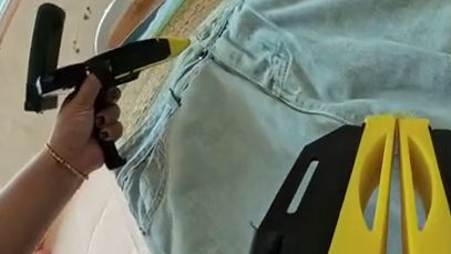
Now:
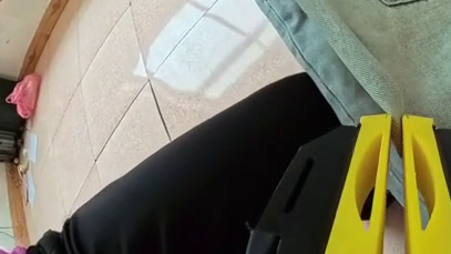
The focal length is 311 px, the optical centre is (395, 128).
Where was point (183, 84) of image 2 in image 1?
out of view
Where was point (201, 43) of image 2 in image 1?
hidden
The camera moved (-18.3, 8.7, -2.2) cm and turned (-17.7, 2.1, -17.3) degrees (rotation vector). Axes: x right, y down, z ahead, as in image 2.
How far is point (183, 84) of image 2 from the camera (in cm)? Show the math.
Same point in image 1: out of view, so can't triangulate
Estimated depth ≈ 104.4 cm
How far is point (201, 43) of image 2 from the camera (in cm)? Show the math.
Same point in image 1: hidden, so can't triangulate
Estimated depth ≈ 105.5 cm
